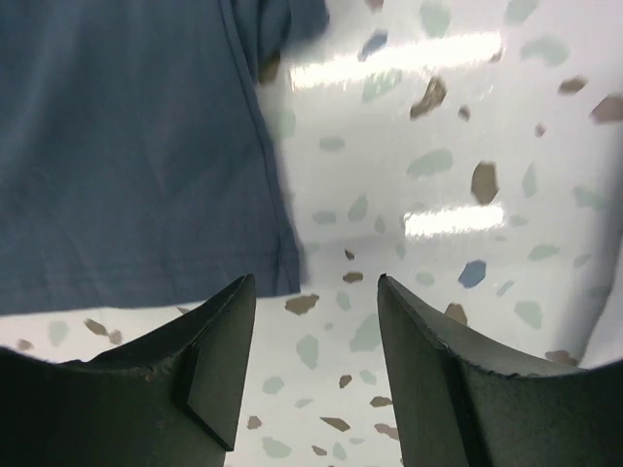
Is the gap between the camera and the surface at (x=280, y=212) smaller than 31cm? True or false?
true
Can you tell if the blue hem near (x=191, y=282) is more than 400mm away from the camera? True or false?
false
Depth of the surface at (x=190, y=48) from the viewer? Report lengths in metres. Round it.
That's 0.17m.
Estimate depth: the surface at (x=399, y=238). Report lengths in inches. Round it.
Approximately 8in.
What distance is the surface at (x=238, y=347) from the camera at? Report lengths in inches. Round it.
5in or so.
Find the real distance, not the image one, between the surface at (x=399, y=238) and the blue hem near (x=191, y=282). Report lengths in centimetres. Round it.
About 11cm apart.
